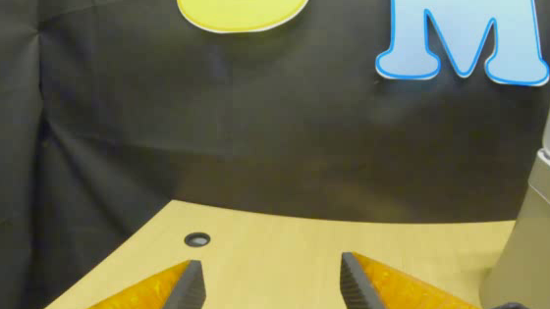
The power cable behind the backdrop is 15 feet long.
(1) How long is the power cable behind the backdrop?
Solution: 15 feet
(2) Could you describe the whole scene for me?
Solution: A pale, wood-toned tabletop with a small dark round spot on it stands in front of a black backdrop. A letter M and part of a yellow shape are on the backdrop, and a greyish object stands at the right edge. Two gripper fingers with orange parts reach in from the bottom.
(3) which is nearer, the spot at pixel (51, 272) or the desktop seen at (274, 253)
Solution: the desktop seen at (274, 253)
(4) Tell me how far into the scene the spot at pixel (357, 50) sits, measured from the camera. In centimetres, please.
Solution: approximately 59.2 cm
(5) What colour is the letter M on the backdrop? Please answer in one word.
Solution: Blue
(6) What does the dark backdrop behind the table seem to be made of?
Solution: Fabric or plastic sheeting
